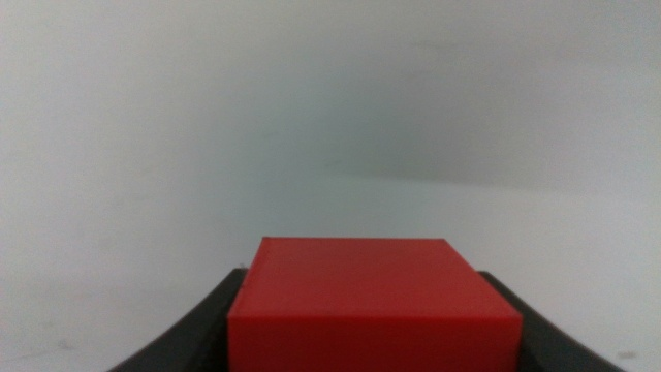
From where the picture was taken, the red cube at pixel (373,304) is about 9.0 cm away.
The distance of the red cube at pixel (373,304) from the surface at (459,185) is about 12.9 cm.
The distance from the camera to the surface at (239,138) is 20.4 cm.
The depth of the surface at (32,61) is 20.3 cm.
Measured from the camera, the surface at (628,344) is 20.9 cm away.
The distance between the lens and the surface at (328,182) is 20.7 cm.
